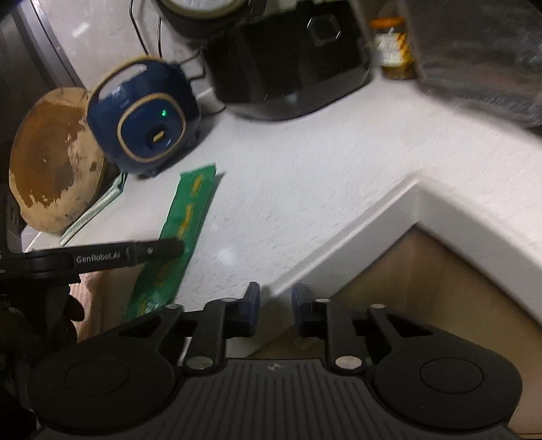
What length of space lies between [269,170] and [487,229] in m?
0.236

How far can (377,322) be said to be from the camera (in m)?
0.076

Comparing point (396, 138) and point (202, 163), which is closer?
point (396, 138)

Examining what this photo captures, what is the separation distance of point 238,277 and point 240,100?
32.4 centimetres

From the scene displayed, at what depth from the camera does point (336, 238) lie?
0.620ft

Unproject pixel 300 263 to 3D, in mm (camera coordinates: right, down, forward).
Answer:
(18, 24, 186)

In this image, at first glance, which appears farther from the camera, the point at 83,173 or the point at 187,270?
the point at 83,173

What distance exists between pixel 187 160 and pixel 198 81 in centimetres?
31.4

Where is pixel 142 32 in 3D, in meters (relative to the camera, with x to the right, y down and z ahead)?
(-0.332, -0.489, 0.413)

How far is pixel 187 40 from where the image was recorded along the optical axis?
0.436m

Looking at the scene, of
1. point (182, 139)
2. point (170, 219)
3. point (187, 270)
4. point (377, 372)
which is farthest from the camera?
point (182, 139)

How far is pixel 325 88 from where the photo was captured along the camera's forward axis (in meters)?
0.334

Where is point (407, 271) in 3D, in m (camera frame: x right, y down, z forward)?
(0.149, 0.047, 0.258)

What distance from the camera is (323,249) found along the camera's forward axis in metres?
0.186

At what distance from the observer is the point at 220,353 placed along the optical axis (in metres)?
0.061

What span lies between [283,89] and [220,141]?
0.155 meters

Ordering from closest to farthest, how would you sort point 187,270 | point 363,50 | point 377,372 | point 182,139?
1. point 377,372
2. point 187,270
3. point 363,50
4. point 182,139

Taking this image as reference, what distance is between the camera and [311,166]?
266 mm

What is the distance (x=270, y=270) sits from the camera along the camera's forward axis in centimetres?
19.1

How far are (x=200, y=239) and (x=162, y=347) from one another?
0.197m

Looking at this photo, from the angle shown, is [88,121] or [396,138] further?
[88,121]

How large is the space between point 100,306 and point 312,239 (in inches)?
9.83

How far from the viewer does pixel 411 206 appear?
0.202 m
